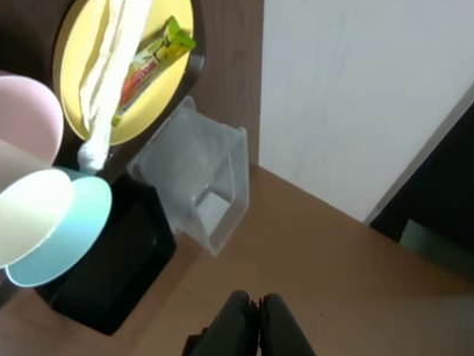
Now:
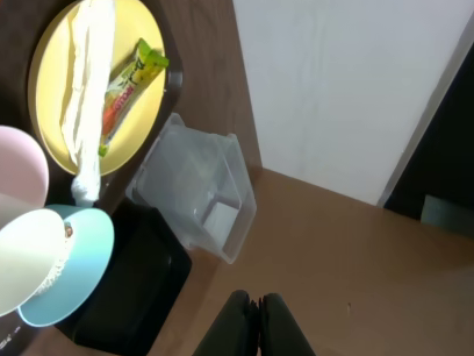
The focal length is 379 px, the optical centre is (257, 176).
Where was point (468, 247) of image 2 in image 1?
[445, 278]
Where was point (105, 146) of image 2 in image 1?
[118, 116]
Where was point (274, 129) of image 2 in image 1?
[278, 130]
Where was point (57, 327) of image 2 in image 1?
[36, 289]
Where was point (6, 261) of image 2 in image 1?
[9, 216]
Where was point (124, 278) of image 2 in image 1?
[109, 252]
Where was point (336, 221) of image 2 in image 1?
[321, 231]
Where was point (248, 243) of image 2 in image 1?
[231, 238]
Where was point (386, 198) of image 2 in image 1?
[373, 217]
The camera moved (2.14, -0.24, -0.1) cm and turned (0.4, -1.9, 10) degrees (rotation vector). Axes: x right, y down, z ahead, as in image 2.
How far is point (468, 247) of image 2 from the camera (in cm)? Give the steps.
Same point in image 1: (445, 278)
Lens distortion: small
Without the rotation = (445, 278) rotated by (-0.4, 1.9, -10) degrees = (477, 247)
Shift in x = 477 - 468 = 9 px, too small to triangulate
Depth by eye ~ 101.0 cm
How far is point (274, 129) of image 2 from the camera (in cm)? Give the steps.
Same point in image 1: (278, 130)
Lens distortion: small
Without the rotation = (278, 130) rotated by (-0.4, 1.9, -10) degrees = (282, 129)
Shift in x = 282 - 274 = 8 px, too small to triangulate
Depth by eye ~ 94.3 cm
